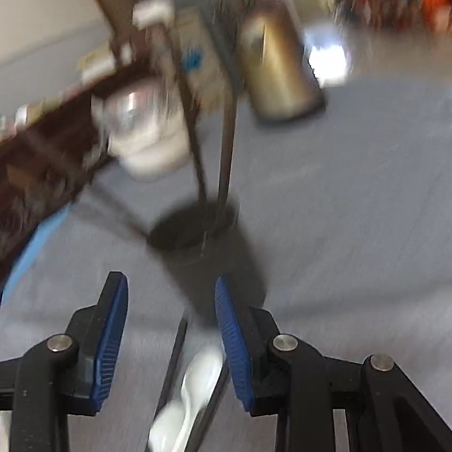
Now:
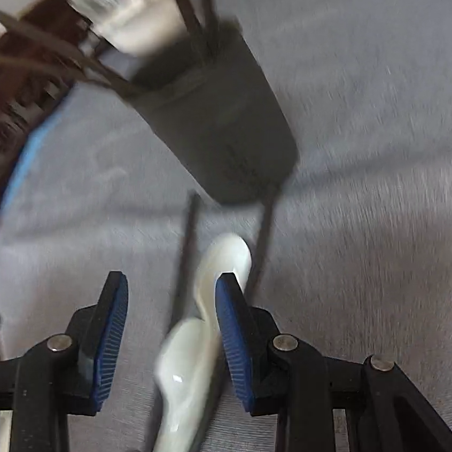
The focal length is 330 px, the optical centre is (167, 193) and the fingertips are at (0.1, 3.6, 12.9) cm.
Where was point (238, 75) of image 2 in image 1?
[232, 248]
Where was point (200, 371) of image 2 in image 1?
[181, 437]
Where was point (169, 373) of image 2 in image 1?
[157, 439]
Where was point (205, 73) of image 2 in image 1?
[207, 249]
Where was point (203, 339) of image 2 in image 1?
[185, 417]
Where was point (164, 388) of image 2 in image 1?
[152, 448]
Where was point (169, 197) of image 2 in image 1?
[165, 312]
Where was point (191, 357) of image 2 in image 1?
[175, 427]
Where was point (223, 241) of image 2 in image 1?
[205, 352]
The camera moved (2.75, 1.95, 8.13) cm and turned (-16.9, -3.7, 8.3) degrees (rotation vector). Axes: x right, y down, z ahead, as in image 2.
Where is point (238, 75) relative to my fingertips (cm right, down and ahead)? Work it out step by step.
Same point in image 1: (232, 248)
Lens distortion: too large to triangulate
Estimated depth ≈ 15.7 cm
Right of the camera ≈ 3.6 cm
Down from the camera ≈ -6.0 cm
From the fingertips = (right, down, depth) - fingertips = (3.6, -6.0, 15.7) - (0.1, 3.6, 12.9) = (3.5, -9.6, 2.8) cm
Between the fingers? no
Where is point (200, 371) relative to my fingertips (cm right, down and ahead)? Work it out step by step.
Same point in image 1: (181, 437)
Lens distortion: too large to triangulate
Estimated depth ≈ 15.0 cm
Right of the camera ≈ 1.7 cm
Down from the camera ≈ 9.0 cm
From the fingertips = (right, down, depth) - fingertips = (1.7, 9.0, 15.0) - (0.1, 3.6, 12.9) = (1.6, 5.4, 2.1) cm
Between the fingers? no
